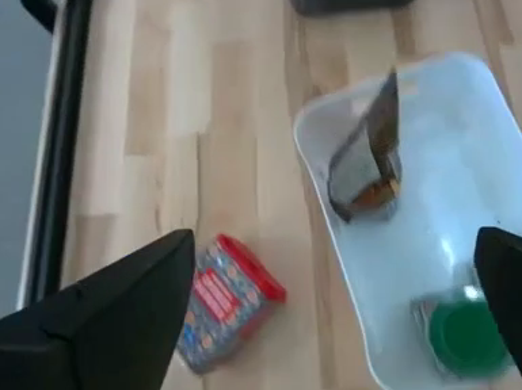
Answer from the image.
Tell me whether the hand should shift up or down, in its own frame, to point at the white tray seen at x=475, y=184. Down
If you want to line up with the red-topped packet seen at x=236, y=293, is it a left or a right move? Left
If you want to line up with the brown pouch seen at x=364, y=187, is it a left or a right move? Right
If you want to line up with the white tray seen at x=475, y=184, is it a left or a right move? Right
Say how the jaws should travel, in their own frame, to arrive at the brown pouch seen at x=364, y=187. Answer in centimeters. Right by 3.7 centimeters, down by 6.3 centimeters, forward by 19.3 centimeters
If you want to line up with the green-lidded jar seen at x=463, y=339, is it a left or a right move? Right
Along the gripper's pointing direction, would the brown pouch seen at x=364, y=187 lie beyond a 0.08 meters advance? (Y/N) Y
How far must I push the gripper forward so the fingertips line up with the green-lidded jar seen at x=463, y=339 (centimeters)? Roughly 7.9 centimeters
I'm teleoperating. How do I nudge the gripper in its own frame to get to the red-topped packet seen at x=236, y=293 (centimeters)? Left by 5.4 centimeters, down by 13.5 centimeters, forward by 16.8 centimeters
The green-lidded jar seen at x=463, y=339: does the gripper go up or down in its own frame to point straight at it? Down
